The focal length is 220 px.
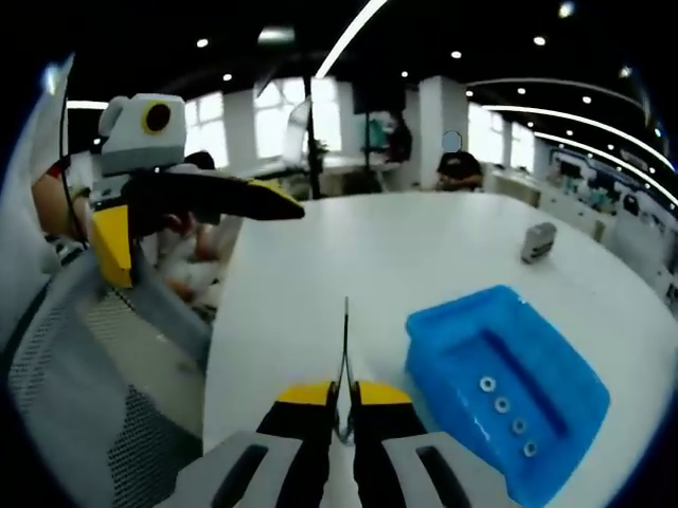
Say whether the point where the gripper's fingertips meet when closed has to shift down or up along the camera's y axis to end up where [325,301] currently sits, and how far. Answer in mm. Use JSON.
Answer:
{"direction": "up", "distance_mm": 26}

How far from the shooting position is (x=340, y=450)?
119 mm

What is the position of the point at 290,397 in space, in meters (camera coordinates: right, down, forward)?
(-0.021, 0.052, 0.080)

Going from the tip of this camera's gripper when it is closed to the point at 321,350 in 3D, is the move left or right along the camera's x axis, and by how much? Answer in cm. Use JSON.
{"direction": "left", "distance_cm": 2.3}

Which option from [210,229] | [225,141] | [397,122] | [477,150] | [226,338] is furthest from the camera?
[477,150]

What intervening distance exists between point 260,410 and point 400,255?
0.29 metres

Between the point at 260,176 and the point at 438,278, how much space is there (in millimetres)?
612

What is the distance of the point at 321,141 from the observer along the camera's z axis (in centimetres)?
270.9

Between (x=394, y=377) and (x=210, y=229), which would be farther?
(x=210, y=229)

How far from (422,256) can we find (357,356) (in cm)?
21.9

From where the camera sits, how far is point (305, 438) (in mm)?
55

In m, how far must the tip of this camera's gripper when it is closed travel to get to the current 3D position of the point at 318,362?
0.07

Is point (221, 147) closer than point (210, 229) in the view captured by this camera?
No

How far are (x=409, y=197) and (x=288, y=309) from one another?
616mm

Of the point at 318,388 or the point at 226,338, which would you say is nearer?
the point at 318,388

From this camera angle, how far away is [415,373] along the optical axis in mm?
159

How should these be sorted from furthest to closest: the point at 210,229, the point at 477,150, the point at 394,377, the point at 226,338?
the point at 477,150
the point at 210,229
the point at 226,338
the point at 394,377

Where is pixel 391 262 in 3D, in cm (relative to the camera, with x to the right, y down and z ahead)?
(7.5, -1.1, 33.3)

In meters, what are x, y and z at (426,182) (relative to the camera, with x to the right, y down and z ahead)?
(1.549, -1.616, 3.700)

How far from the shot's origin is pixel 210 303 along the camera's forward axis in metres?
0.66

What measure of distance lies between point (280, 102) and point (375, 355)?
4291 mm

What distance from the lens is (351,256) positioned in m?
0.36

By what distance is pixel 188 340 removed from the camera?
185 millimetres

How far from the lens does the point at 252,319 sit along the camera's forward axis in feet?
0.78

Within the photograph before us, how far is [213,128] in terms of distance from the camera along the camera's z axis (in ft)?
9.66

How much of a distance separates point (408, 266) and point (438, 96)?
3890mm

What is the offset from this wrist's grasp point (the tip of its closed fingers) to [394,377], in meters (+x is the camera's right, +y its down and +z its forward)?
(0.040, 0.029, 0.046)
